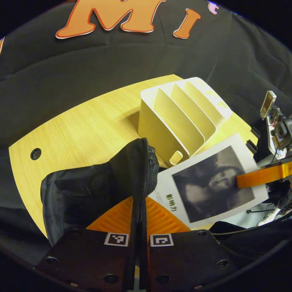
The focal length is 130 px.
<question>how far between pixel (43, 116) and the table at (74, 134)
[cm]</question>
<answer>19.4 centimeters</answer>
<question>Depth estimate for the black schoolbag at (81, 191), please. [cm]</question>
<answer>29.1 centimeters</answer>
<question>Straight-line distance, pixel (81, 110) to pixel (43, 70), in cm?</question>
<answer>29.1 centimeters</answer>
<question>Estimate the camera's range to the table at (74, 134). [cm]</question>
<answer>46.0 centimeters</answer>
<question>Pixel (93, 62) is it farther from camera than pixel (111, 219)? Return a boolean.</question>
<answer>True</answer>
<question>closer to camera: pixel (81, 110) or pixel (156, 215)?</question>
<answer>Pixel (156, 215)</answer>
<question>Determine the additional camera distance of pixel (43, 116) over pixel (43, 70). [cm]</question>
<answer>17.4 centimeters</answer>
<question>What depth would a depth sensor at the camera report for pixel (111, 55), in cm?</question>
<answer>38.4 centimeters</answer>
